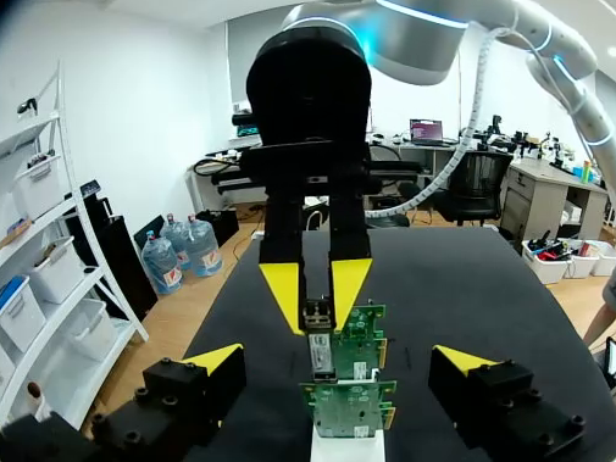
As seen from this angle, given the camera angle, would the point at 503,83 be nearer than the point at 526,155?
No

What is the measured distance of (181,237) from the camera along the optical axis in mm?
1876

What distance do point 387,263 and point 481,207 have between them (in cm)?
145.3

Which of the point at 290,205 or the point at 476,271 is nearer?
the point at 290,205

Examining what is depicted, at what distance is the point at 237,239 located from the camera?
2.50 m

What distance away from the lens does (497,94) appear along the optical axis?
2092 millimetres

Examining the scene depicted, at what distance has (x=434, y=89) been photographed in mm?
2390

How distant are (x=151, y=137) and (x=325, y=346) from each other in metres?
2.60

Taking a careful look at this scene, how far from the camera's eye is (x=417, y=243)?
22.63 inches

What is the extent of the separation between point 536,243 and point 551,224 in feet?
0.84

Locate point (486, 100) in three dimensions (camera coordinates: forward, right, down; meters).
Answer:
(2.186, 2.002, -1.611)

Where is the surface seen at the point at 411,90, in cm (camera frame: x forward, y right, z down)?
(249.1, 114.0, -166.8)

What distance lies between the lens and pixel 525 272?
0.41 meters

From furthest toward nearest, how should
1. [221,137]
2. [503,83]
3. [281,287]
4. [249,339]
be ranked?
[221,137] > [503,83] > [249,339] > [281,287]

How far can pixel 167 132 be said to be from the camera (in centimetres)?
221.5

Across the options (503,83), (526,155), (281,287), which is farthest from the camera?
(503,83)

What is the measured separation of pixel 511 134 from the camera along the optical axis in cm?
155.3

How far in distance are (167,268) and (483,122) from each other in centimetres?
351.6

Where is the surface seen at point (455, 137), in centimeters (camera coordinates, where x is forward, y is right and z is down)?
(253.0, 169.5, -116.1)

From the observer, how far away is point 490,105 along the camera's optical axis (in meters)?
2.18

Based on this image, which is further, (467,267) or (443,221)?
(443,221)

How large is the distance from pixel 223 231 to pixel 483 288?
239.8 centimetres

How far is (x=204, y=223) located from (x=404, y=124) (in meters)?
2.38
